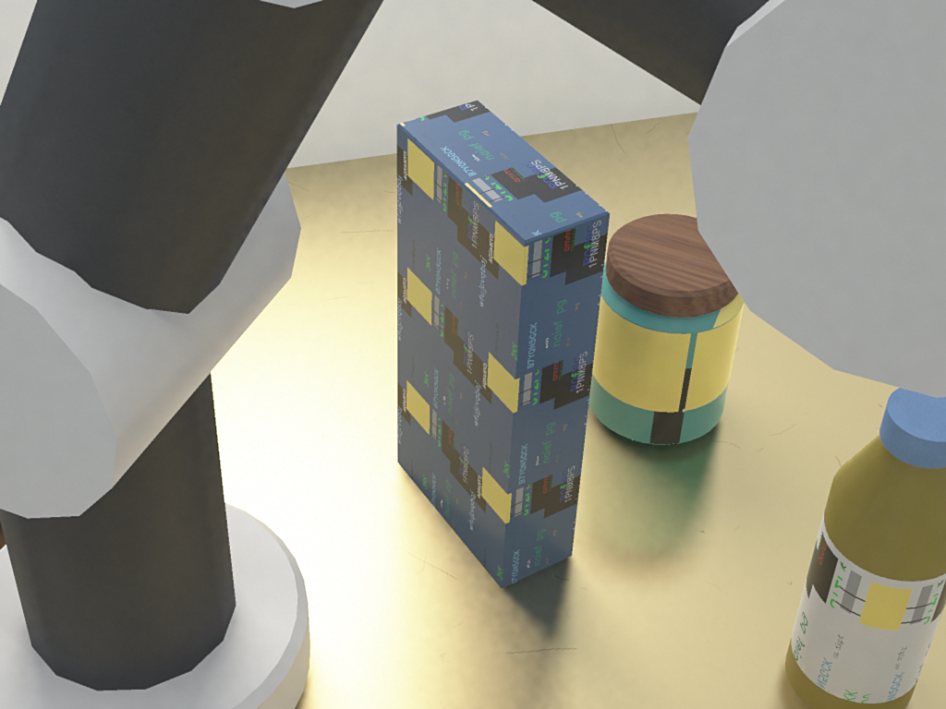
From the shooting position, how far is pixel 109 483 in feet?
1.48

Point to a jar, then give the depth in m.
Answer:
(663, 332), 0.673 m

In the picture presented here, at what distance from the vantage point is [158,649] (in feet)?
1.82

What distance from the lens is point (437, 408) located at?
0.65m

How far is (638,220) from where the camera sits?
702 millimetres

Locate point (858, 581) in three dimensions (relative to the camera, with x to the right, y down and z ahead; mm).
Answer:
(142, 83, 557)

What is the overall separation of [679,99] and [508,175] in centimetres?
41.1

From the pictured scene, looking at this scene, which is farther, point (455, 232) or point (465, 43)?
point (465, 43)

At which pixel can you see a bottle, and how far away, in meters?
[877, 567], 0.548 meters

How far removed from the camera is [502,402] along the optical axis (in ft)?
1.94

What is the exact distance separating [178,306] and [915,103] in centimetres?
23.5

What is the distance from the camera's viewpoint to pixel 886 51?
29.4 centimetres

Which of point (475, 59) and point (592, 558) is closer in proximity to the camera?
point (592, 558)

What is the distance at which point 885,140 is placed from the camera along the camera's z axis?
1.004ft

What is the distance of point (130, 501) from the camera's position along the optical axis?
0.50m

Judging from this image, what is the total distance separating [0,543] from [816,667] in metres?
0.35

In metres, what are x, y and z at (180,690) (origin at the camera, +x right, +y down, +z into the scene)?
(-0.109, 0.126, 0.566)

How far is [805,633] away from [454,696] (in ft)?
0.47
